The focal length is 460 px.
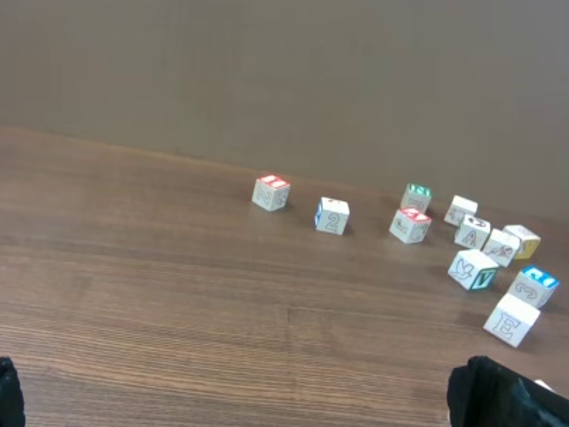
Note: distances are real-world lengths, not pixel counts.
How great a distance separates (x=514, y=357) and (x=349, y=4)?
0.402 m

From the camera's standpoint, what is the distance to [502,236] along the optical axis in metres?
0.543

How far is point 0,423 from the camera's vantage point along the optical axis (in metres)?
0.083

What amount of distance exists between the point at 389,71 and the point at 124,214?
36.0 cm

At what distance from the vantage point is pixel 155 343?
1.045 feet

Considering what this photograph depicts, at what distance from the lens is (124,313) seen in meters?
0.335

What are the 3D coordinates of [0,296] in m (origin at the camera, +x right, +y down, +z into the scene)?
(-0.209, 0.061, 0.317)

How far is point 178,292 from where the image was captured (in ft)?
1.216

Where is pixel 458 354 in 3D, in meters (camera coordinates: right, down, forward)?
(0.143, 0.117, 0.391)

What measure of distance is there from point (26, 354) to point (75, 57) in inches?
14.99

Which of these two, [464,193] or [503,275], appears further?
[464,193]

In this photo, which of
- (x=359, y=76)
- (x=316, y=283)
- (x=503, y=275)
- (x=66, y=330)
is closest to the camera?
(x=66, y=330)

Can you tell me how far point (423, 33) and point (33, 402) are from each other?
0.540 m

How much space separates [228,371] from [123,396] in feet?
0.239

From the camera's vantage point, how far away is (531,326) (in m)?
0.413

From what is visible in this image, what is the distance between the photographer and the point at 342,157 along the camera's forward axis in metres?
0.624

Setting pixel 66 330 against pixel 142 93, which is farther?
pixel 142 93

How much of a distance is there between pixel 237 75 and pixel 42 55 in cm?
23.3

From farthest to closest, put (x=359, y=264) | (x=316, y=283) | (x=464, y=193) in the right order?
(x=464, y=193)
(x=359, y=264)
(x=316, y=283)

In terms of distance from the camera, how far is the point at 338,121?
60.0 cm

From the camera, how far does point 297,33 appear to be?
54.1 centimetres

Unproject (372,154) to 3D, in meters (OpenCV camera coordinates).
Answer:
(0.116, -0.079, 0.628)

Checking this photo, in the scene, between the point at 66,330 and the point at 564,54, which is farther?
the point at 564,54
